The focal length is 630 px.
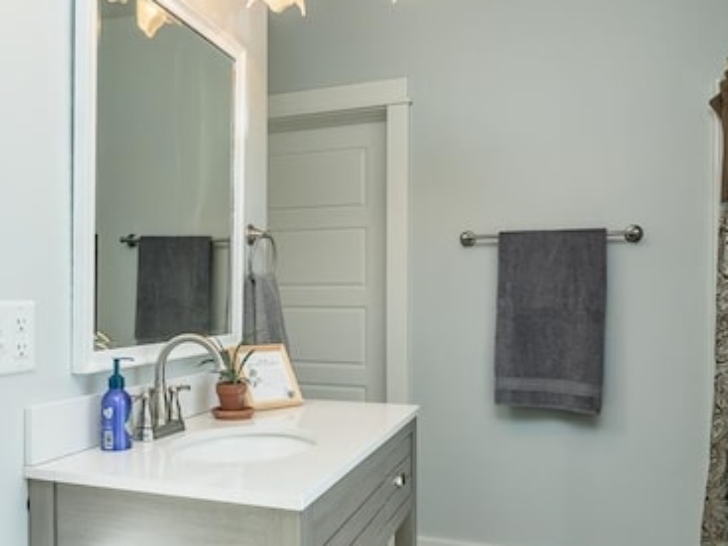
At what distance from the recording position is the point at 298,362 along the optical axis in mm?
2965

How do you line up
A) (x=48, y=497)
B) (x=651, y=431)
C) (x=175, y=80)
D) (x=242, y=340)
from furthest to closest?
(x=651, y=431)
(x=242, y=340)
(x=175, y=80)
(x=48, y=497)

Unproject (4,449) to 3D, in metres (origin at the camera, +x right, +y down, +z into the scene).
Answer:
(-0.61, 0.30, 1.00)

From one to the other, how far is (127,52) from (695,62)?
2099mm

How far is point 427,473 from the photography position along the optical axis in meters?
2.71

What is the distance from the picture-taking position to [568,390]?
250 centimetres

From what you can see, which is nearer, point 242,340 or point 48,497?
point 48,497

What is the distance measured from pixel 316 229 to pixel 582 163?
45.4 inches

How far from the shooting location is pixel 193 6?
65.3 inches

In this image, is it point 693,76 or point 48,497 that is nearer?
point 48,497

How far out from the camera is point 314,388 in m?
2.93

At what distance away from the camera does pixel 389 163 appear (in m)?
2.76

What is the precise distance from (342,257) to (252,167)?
0.96 m

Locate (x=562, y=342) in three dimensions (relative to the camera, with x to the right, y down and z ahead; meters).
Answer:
(0.76, 0.27, 2.53)

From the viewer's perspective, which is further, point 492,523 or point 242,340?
point 492,523

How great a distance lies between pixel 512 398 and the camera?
2.56 metres

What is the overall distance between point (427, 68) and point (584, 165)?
767 mm

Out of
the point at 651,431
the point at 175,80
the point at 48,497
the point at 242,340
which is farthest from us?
the point at 651,431

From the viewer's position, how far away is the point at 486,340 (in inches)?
105

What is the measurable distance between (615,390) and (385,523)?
1.42 meters

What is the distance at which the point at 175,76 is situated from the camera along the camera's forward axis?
1.55 m

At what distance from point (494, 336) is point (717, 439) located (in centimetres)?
84

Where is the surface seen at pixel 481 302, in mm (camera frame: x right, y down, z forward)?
(478, 127, 2675)
